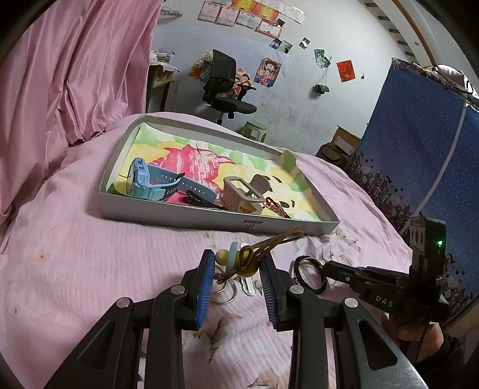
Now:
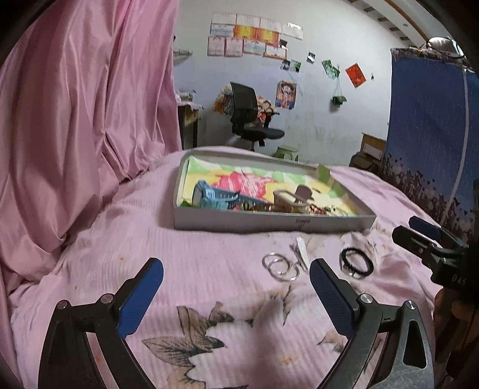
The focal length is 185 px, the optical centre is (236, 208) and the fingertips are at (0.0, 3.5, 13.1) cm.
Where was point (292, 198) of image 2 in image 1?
[245, 188]
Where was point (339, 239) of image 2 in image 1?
[293, 244]
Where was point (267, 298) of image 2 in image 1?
[188, 336]
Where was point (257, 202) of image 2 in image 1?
[204, 188]
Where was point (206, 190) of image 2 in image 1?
[139, 172]
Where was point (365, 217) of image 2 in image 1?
[326, 222]
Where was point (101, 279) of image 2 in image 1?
[25, 279]
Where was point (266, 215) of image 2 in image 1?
[208, 211]
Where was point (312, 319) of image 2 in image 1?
[245, 356]
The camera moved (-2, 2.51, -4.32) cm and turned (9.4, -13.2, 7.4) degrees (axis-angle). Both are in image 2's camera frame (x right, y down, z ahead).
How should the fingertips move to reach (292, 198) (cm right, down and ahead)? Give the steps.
In image 1: (245, 188)
Lens distortion: small
With the camera's turn undone = (245, 188) rotated by (-9.4, 13.2, -7.4) degrees = (288, 214)
Parallax in y = 214 - 198 = 16 px
Pixels from centre = 214 - 208 = 6 px
Depth = (focal length * move down - pixels from centre * move ahead) / parallax = (185 * 2.51 - 6 * (-4.32)) / 16 = (464.35 - (-25.92)) / 16 = 490.27 / 16 = 30.6 cm
Right of the camera ~ 9.5 cm
Down from the camera ~ -1.7 cm
From the fingertips = (right, down, depth) - fingertips = (9.5, -1.7, 30.6) - (0.0, 3.5, 13.1) = (9.5, -5.2, 17.5) cm
Would closing now pinch that exact spot? no
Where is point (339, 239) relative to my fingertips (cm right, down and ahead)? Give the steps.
In image 1: (293, 244)
Lens distortion: too large to triangulate
Estimated depth ~ 25.1 cm
Right of the camera ~ 15.9 cm
Down from the camera ~ 4.8 cm
From the fingertips = (right, down, depth) - fingertips = (15.9, 4.8, 25.1) - (0.0, 3.5, 13.1) = (15.9, 1.3, 12.0) cm
Would closing now pinch that exact spot? no
